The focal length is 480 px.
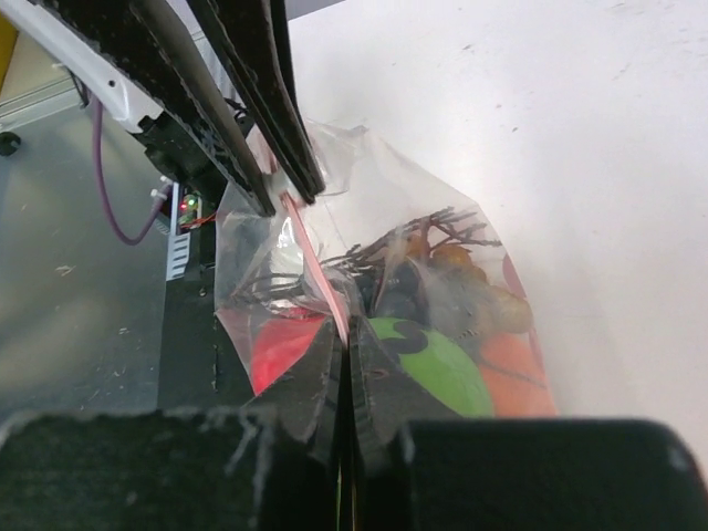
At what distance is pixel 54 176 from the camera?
0.674m

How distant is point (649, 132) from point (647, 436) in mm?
494

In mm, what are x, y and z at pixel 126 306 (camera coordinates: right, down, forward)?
(-260, 46, 532)

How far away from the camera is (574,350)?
37.8 centimetres

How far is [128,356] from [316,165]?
44.5 cm

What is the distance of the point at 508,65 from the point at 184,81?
484mm

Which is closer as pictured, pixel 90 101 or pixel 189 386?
pixel 189 386

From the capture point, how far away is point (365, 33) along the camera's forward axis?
603mm

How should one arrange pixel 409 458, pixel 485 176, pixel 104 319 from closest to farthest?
1. pixel 409 458
2. pixel 485 176
3. pixel 104 319

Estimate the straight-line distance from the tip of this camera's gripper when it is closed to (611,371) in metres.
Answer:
0.302

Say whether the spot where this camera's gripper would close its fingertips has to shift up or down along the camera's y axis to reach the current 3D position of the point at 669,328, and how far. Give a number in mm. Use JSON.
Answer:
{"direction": "down", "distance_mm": 31}

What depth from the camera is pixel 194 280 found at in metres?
0.515

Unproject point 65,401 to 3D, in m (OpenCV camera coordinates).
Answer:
(-0.313, 0.146, 0.503)

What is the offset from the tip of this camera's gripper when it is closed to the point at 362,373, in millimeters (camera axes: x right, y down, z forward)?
(6, 4, -54)

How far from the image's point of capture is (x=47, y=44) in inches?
15.26

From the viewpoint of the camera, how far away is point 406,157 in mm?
498

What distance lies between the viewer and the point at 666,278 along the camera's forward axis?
0.380 metres

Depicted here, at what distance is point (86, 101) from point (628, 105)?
0.736 meters

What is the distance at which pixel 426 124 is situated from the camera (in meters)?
0.512

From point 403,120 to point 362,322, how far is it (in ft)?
1.417

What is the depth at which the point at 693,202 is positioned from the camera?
398 millimetres

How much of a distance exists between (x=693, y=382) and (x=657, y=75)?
0.963 ft

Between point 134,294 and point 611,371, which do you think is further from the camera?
point 134,294

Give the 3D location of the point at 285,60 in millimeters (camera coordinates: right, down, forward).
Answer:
(-19, -55, 127)

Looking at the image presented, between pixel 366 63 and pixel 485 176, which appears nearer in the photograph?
pixel 485 176

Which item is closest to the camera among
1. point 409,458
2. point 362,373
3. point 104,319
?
point 409,458

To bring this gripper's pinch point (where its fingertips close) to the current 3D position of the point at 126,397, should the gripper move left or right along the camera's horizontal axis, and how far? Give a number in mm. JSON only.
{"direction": "left", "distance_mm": 231}
